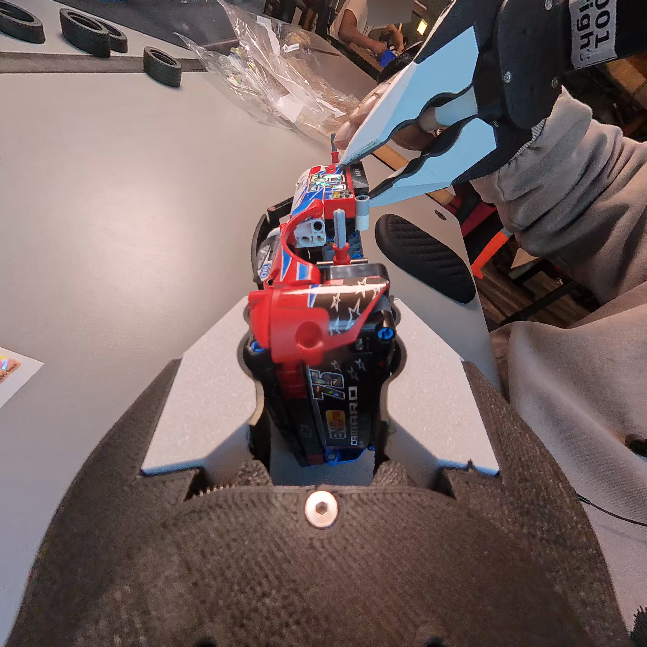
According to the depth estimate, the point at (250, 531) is 4.7cm from the camera.
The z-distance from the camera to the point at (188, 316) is 18.6cm.
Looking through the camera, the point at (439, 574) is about 4.3cm away.
